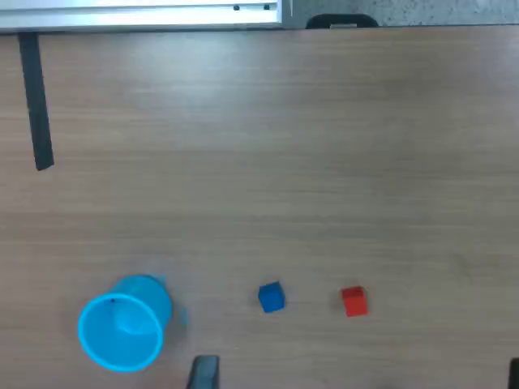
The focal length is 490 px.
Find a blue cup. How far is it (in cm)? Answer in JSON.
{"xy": [122, 327], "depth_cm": 64.3}
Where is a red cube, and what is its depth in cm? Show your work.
Location: (353, 301)
Edges: (352, 287), (357, 315)
Size in the image = √((357 − 352)² + (315 − 287)²) = 28 px
Physical size ≈ 3.5 cm
Distance from the camera = focal length × physical size ÷ size in the image = 490 × 3.5 ÷ 28 = 61.2 cm
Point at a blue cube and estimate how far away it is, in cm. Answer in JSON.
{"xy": [271, 297], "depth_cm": 59.6}
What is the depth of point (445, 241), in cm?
58.7
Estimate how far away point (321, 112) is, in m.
0.560
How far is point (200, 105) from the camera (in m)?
0.570
